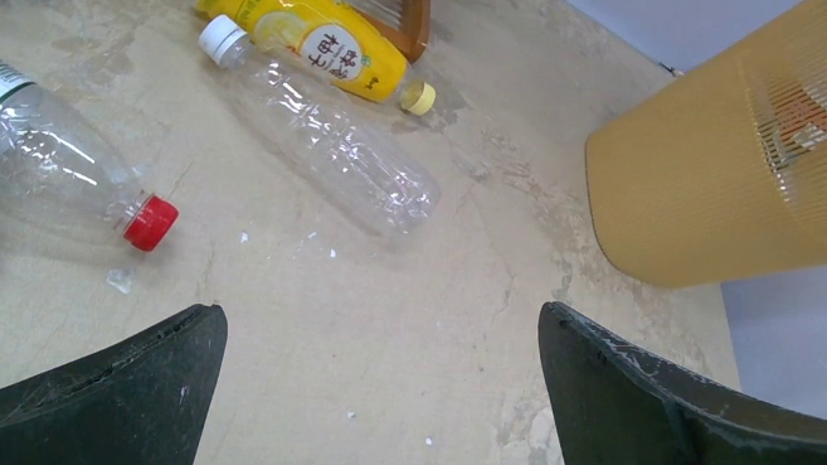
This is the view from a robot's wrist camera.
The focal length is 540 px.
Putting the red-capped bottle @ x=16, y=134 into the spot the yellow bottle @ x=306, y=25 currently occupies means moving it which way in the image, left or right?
right

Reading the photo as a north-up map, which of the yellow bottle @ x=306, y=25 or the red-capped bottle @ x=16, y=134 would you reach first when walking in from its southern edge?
the red-capped bottle

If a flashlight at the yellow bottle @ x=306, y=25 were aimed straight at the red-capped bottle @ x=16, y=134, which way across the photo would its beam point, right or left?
left

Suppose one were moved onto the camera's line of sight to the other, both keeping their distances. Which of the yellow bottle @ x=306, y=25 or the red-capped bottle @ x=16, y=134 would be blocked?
the yellow bottle

